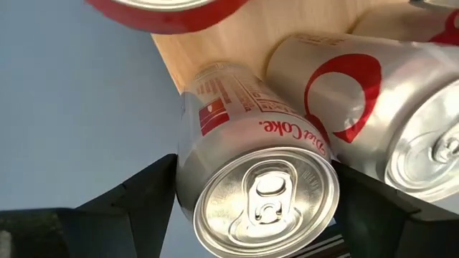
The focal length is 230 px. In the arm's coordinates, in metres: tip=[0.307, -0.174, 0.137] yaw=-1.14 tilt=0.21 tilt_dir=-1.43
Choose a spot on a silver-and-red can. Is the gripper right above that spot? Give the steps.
Silver-and-red can: pixel (259, 188)
Going straight down, the gripper lands at: (254, 169)
Offset right in the image ~ -0.007 m (measured in the arm's xy plane; from this camera angle, the point appears right of the landing spot)
Offset up in the image ~ 0.010 m (measured in the arm's xy plane; from this camera angle, the point appears below the landing spot)
Image right, in the arm's axes = (cos(yaw), sin(yaw)) = (cos(-1.14), sin(-1.14)) = (0.418, -0.909)
Image up, in the arm's axes = (-sin(yaw), cos(yaw)) = (0.909, 0.418)
Move = offset right * image right + offset up * image up = -0.007 * (0.418, -0.909) + 0.010 * (0.909, 0.418) = (0.006, 0.011) m
Goal = tip + move = (0.307, -0.174) + (0.006, 0.011) = (0.313, -0.163) m
Length of the move = sqrt(0.006**2 + 0.011**2) = 0.013 m
Lined up (within 0.02 m)? 0.013 < 0.02, so yes
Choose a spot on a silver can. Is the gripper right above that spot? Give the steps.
Silver can: pixel (421, 21)
Going straight down, the gripper lands at: (254, 169)
Offset right in the image ~ 0.100 m
Offset up in the image ~ 0.065 m
Image right, in the arm's axes = (cos(yaw), sin(yaw)) = (cos(-1.14), sin(-1.14)) = (0.418, -0.909)
Image up, in the arm's axes = (-sin(yaw), cos(yaw)) = (0.909, 0.418)
Move = offset right * image right + offset up * image up = 0.100 * (0.418, -0.909) + 0.065 * (0.909, 0.418) = (0.101, -0.064) m
Goal = tip + move = (0.307, -0.174) + (0.101, -0.064) = (0.408, -0.238) m
Length of the move = sqrt(0.101**2 + (-0.064)**2) = 0.120 m
Lined up (within 0.02 m)? 0.120 >= 0.02, so no
